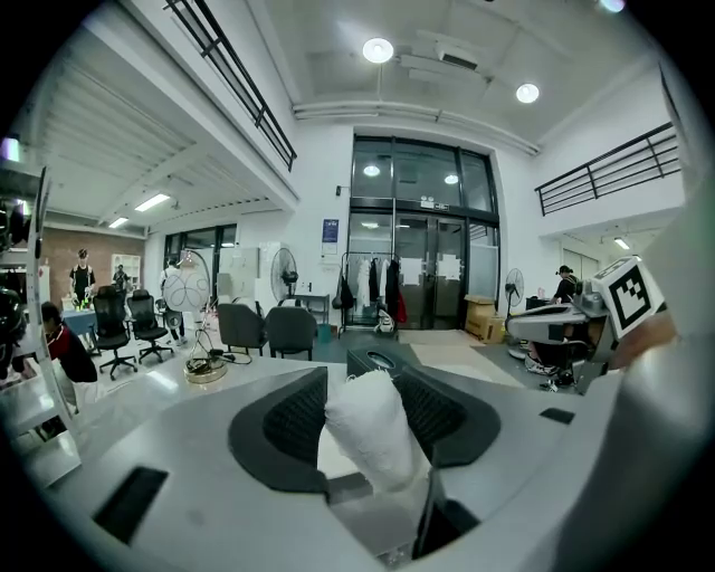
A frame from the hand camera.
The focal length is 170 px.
What's the 3D distance pixel (312, 258) to pixel (299, 150) (meters)? Format: JSON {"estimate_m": 2.43}
At what distance from the camera does pixel (299, 150) appear (meters)? Format: JSON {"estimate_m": 2.93}
Say the depth of pixel (365, 216). Measure in meters. Format: JSON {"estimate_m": 3.32}
How much distance separates the camera from pixel (312, 258) (meters)? Format: JSON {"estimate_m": 3.07}
